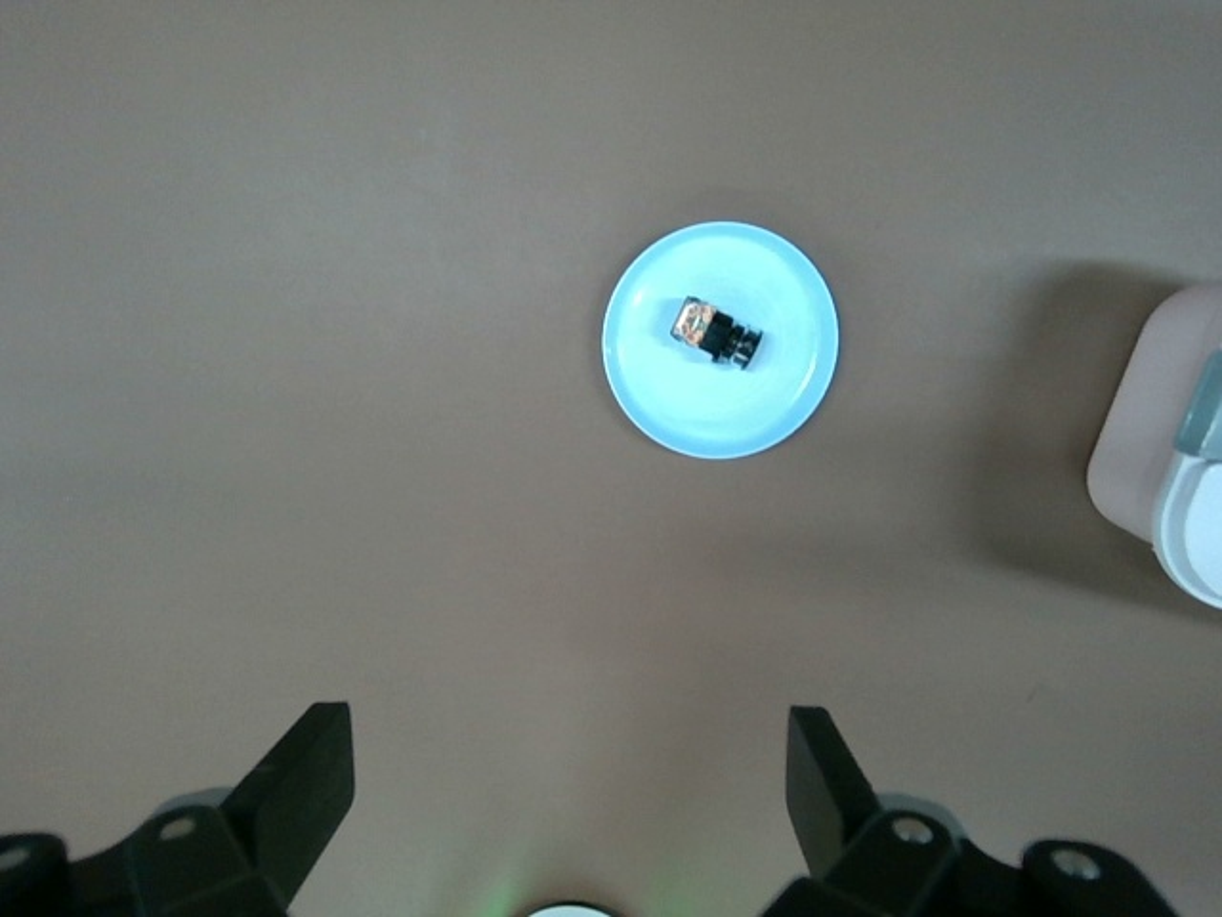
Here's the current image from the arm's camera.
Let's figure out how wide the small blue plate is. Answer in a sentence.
It measures about 0.188 m.
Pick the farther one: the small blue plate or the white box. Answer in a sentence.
It's the small blue plate.
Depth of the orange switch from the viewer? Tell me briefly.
Approximately 0.570 m.
